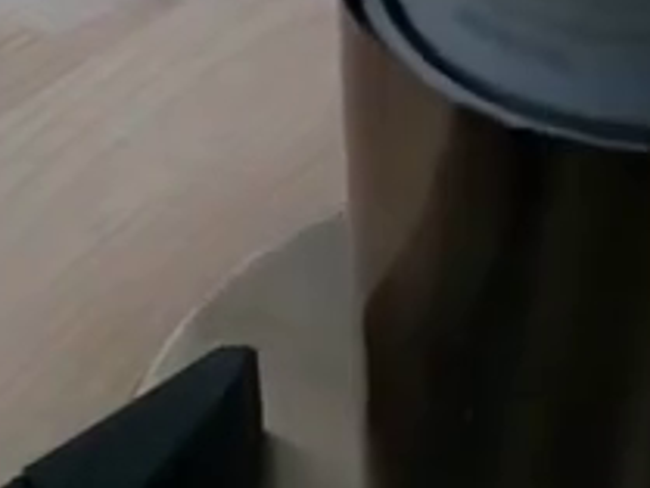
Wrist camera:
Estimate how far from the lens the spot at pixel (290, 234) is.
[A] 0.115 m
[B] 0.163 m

[B]

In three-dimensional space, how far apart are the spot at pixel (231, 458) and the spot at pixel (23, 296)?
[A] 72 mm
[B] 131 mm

[A]

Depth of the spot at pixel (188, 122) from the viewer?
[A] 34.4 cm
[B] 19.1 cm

[B]

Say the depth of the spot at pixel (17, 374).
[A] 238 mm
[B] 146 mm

[B]

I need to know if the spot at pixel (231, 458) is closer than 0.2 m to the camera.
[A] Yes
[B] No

[A]

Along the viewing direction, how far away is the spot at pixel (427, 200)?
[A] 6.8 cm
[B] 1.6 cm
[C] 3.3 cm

[A]

